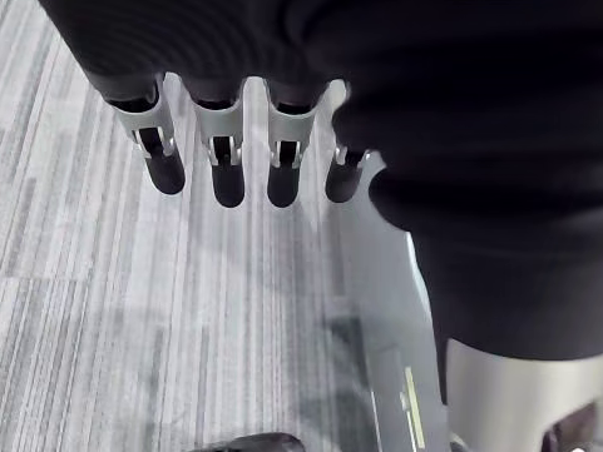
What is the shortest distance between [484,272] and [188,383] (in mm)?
587

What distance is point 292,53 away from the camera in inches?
2.81

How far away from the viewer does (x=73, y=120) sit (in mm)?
746

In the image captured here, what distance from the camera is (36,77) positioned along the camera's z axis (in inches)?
30.74

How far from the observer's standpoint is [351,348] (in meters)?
0.63

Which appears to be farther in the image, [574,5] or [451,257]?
[451,257]

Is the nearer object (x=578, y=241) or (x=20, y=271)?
(x=578, y=241)

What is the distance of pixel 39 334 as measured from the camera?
0.56 meters

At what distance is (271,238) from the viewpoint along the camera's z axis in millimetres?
704

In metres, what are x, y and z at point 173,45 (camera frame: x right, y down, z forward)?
(-0.024, -0.034, 0.074)

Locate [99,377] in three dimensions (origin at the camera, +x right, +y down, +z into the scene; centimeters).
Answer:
(-29.8, 22.4, 54.8)

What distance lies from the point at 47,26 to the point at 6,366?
708mm

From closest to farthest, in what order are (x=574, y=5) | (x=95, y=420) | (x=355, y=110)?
(x=574, y=5)
(x=355, y=110)
(x=95, y=420)

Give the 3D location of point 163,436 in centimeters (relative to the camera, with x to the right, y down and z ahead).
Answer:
(-19.8, 30.3, 52.7)

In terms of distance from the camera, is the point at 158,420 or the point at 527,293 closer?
the point at 527,293

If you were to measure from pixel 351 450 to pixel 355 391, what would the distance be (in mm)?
86

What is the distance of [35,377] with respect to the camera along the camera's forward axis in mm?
535

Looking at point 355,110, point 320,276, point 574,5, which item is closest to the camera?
point 574,5

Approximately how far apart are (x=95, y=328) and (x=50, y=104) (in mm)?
460

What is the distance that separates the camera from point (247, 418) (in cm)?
55.6

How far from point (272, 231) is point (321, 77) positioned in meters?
0.64

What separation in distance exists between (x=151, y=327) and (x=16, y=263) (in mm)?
235

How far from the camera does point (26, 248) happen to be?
0.62m
